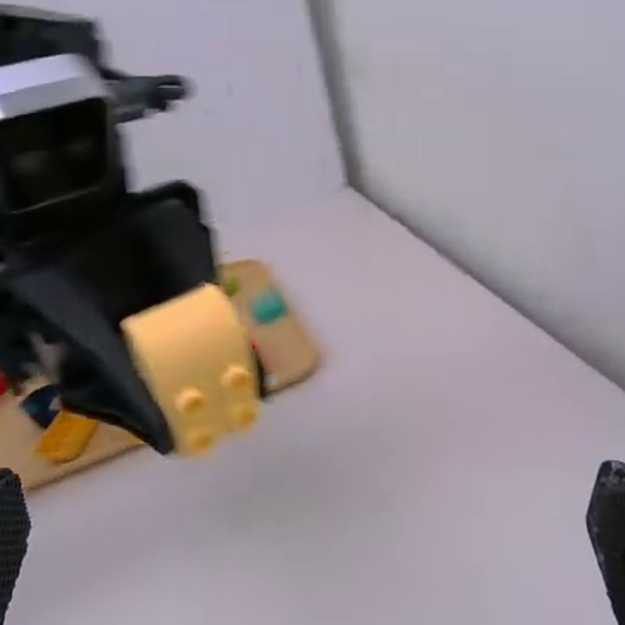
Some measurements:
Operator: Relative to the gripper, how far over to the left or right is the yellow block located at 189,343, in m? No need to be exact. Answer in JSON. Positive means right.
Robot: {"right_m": -0.03}
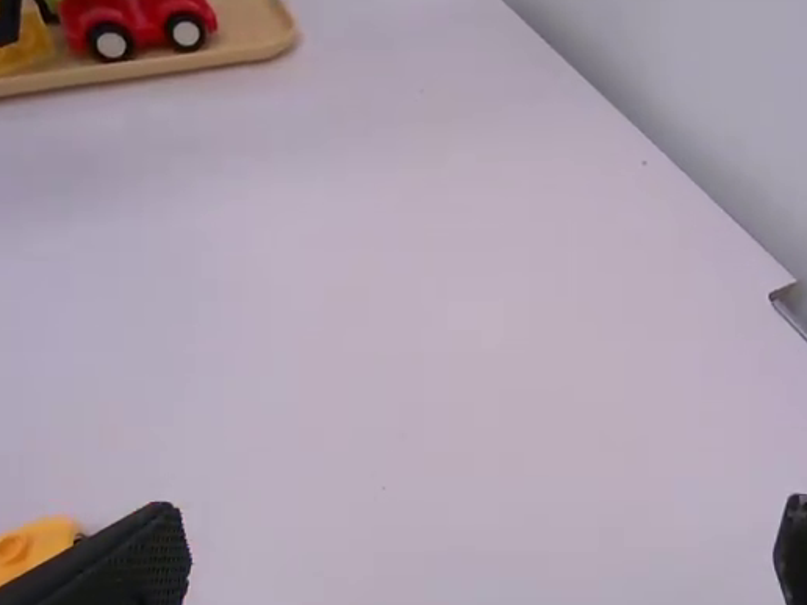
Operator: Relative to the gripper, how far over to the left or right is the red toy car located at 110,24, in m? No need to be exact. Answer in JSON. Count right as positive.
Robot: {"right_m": -0.24}
